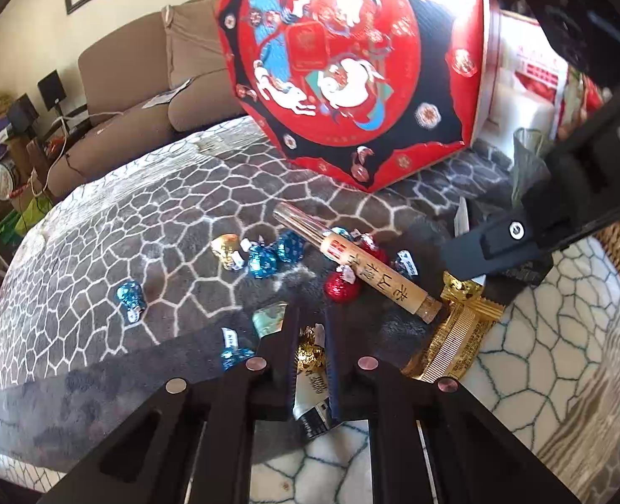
How much further away from here is the patterned blanket near 152,213 than the flat gold packet near 454,339? Tell me briefly.
The patterned blanket near 152,213 sits 135 mm further back.
From this vantage point, how far off is the spot at pixel 310,263? Tell me briefly.
I'd say 178 mm.
Depth comparison between the large red box near 353,75 and the spot at pixel 411,208: which is farther? Tell me briefly.
The spot at pixel 411,208 sits farther back.
Which of the spot at pixel 210,238 and the spot at pixel 189,183 is the camera farther from? Tell me briefly.
My answer is the spot at pixel 189,183.
Any idea how far the large red box near 353,75 is from the flat gold packet near 454,339? Tell me briefly.
About 176 mm apart.
For the spot at pixel 404,53 and the spot at pixel 203,103, which is farther from the camera? Tell me briefly.
The farther one is the spot at pixel 203,103.
For this image, determine the depth of the spot at pixel 275,39. Tell me briefly.
Roughly 160 mm.
How far apart are the spot at pixel 203,103 and the patterned blanket near 152,213 in real space, point to point? Tell me briefly.
~679 mm
